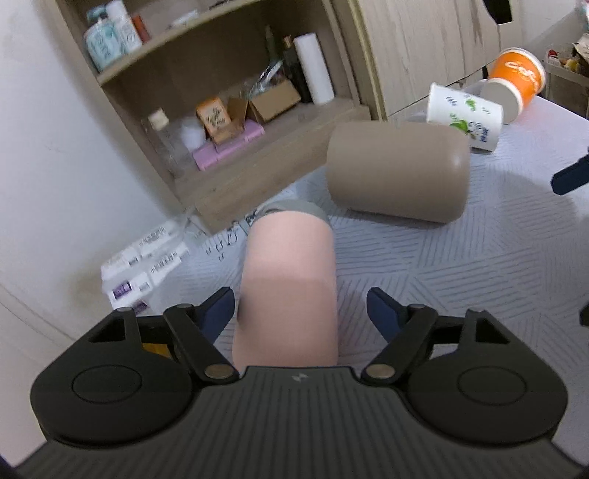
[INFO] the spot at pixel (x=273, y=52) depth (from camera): 679 millimetres
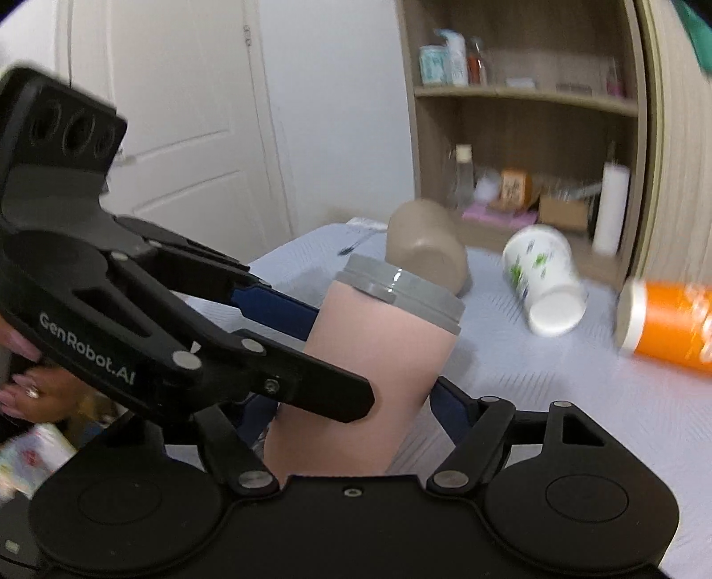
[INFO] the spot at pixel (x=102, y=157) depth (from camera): 118 millimetres
